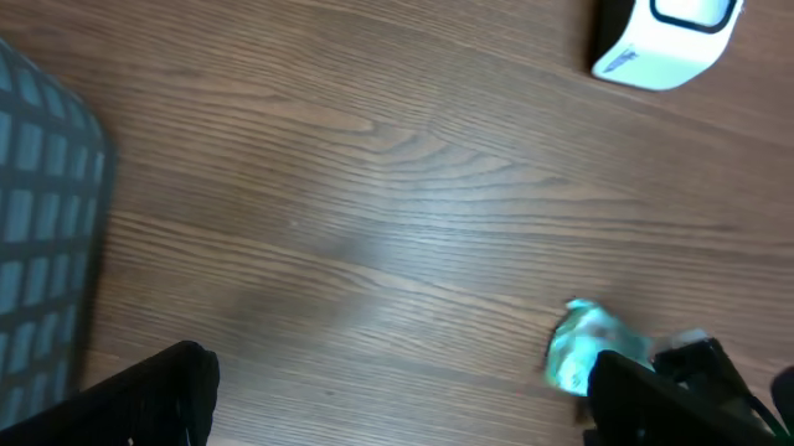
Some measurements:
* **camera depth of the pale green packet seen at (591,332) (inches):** 14.0
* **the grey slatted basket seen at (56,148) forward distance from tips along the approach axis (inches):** 5.8
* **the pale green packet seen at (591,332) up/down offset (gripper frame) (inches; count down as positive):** 6.7
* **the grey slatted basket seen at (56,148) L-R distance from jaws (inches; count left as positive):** 7.5
